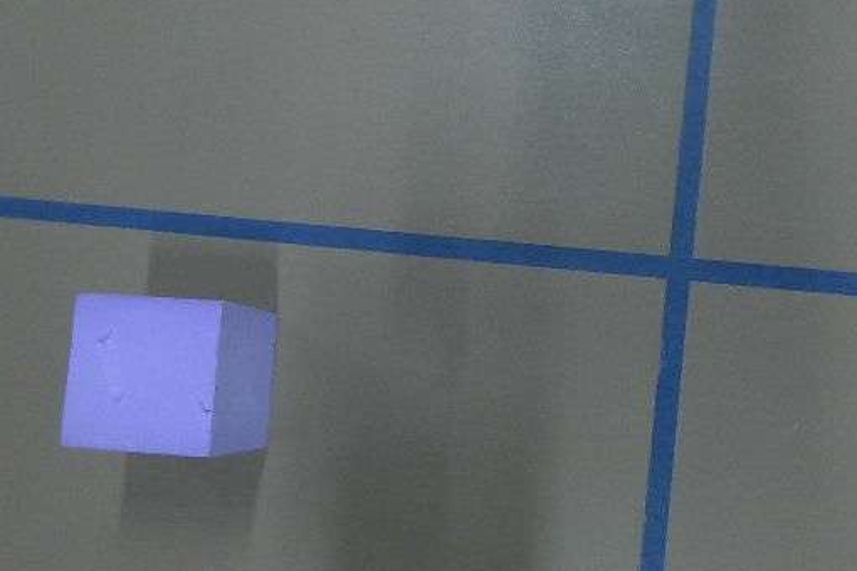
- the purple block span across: 8.3 cm
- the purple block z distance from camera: 30.2 cm
